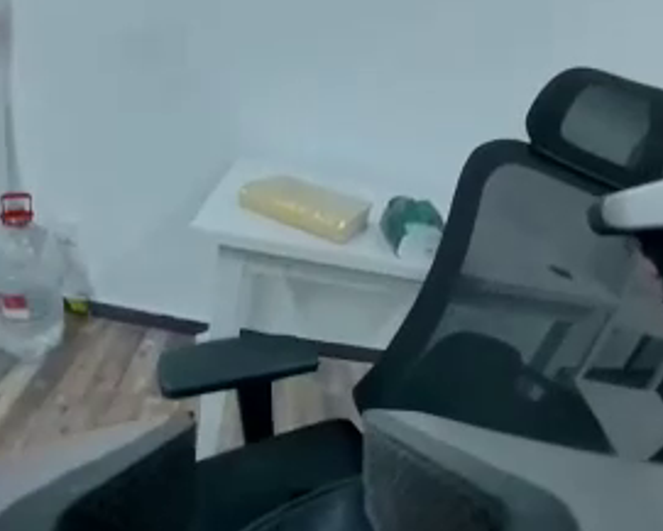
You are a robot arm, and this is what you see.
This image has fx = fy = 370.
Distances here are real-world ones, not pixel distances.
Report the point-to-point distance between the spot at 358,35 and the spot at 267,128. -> 42.5 centimetres
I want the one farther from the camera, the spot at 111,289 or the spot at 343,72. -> the spot at 111,289
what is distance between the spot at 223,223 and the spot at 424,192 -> 90.3 centimetres
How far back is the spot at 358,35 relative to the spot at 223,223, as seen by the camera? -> 42.2 centimetres
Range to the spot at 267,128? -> 116.0 centimetres
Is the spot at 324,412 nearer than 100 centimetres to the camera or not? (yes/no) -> no
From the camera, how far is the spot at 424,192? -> 132.9 centimetres
